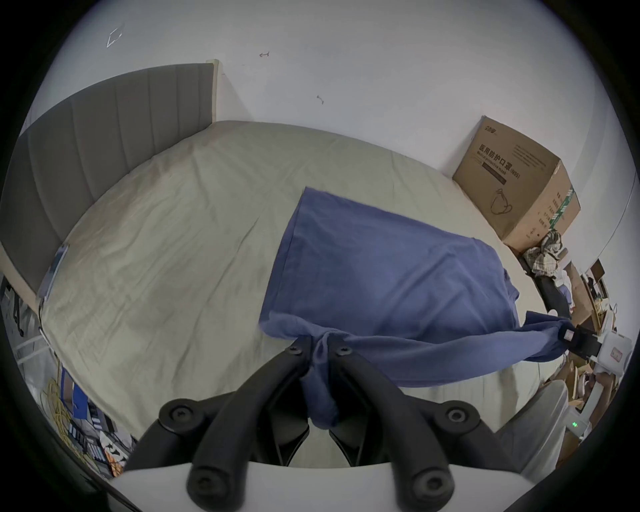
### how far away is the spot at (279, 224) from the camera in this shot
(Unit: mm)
326

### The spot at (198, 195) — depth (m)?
0.336

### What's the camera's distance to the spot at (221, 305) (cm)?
21.3

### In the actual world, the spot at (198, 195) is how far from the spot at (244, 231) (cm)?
16.5

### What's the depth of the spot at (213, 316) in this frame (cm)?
20.1

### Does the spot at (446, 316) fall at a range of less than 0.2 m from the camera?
no

